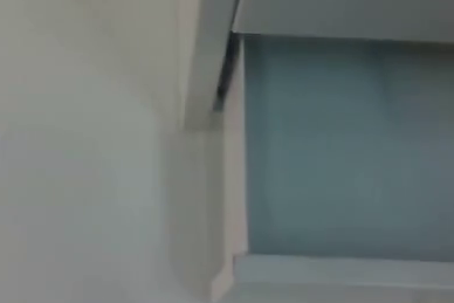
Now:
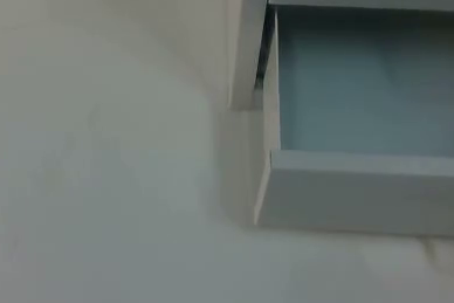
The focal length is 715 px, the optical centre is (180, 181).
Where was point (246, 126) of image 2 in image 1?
[203, 153]
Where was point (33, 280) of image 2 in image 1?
out of view
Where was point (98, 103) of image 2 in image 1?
[16, 119]
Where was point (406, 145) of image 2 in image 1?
[399, 192]
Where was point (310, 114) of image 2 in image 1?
[283, 148]
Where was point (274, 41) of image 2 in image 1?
[239, 73]
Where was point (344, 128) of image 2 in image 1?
[324, 168]
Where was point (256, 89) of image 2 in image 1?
[216, 110]
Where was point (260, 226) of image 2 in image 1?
[217, 297]
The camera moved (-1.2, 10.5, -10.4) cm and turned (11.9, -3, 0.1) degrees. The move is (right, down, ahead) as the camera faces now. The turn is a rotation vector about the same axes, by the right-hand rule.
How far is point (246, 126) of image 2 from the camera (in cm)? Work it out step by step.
Same point in image 1: (203, 153)
Lens distortion: small
Without the rotation = (203, 153) rotated by (-11.9, 3, -0.1) degrees = (241, 303)
Shift in y = 303 - 126 = 177 px
Pixels from centre = 303 - 181 = 122 px
Depth = (focal length * move down - pixels from centre * move ahead) / shift = (715 * 10.5 - 122 * (-10.4)) / 177 = (7507.5 - (-1268.8)) / 177 = 8776.3 / 177 = 49.6 cm
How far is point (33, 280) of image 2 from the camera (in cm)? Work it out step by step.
Same point in image 1: out of view, so can't triangulate
Depth by eye ≈ 42.9 cm
